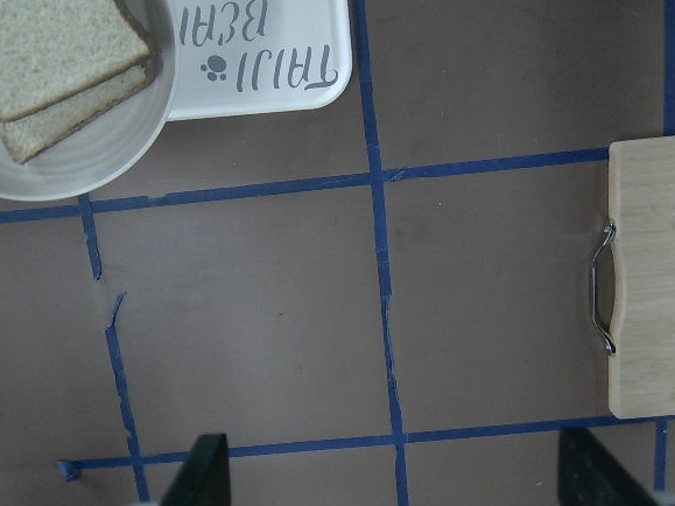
The spot at [163, 369] and the spot at [70, 39]: which one is nearer to the camera?
spot at [70, 39]
Give the 3D distance separating the spot at [70, 39] and the spot at [422, 229]. Measure in cm. Leave out the unit.
28.4
what is distance of the spot at [640, 409] to the camera
Measure in cm. Leave out the unit.
46.2
The spot at [422, 229]: less than 32 centimeters from camera? True or false?
False
So how far away from us is the spot at [133, 483] in this picture in cm? Leave out the unit.
51.6
How far does the camera sit from the spot at [408, 289] in cm? Leave out the unit.
46.3
Could you estimate how far the spot at [343, 426] is from the camera in cm? Leave out the unit.
49.5
